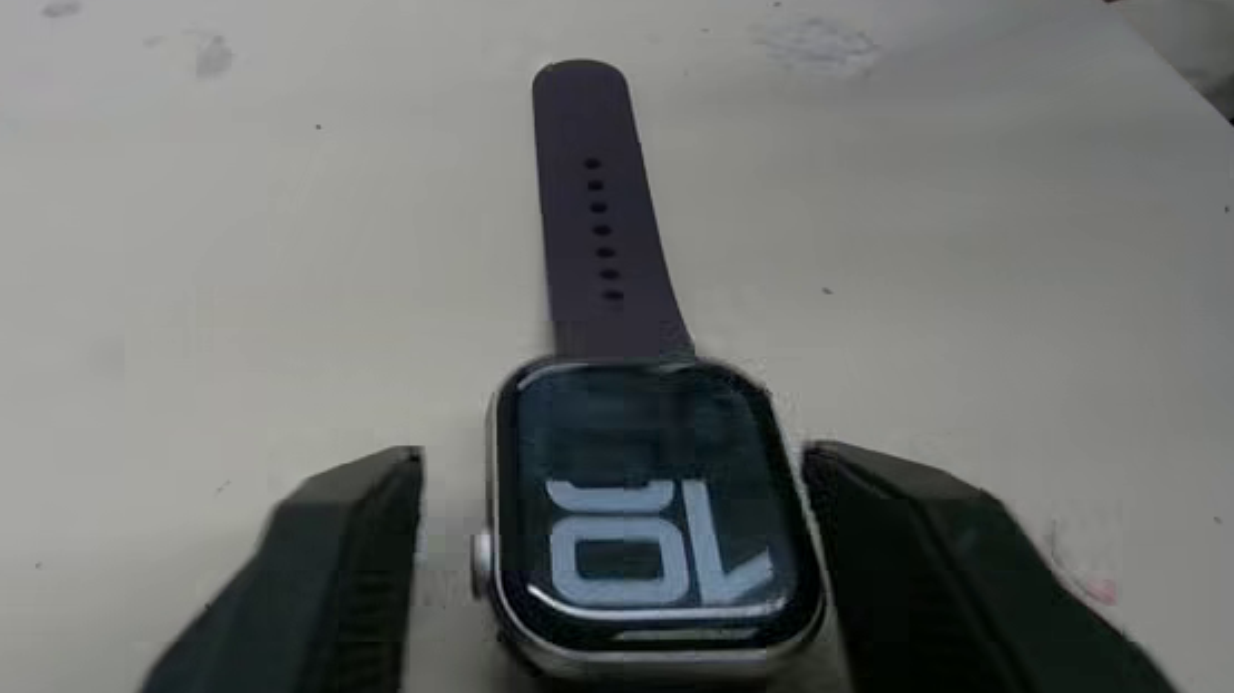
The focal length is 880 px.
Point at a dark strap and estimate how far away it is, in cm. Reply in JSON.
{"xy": [609, 286], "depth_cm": 13.2}
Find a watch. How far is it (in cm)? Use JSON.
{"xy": [649, 569], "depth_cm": 8.7}
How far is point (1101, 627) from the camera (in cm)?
6.1
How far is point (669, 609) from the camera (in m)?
0.08
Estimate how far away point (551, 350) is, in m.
0.13
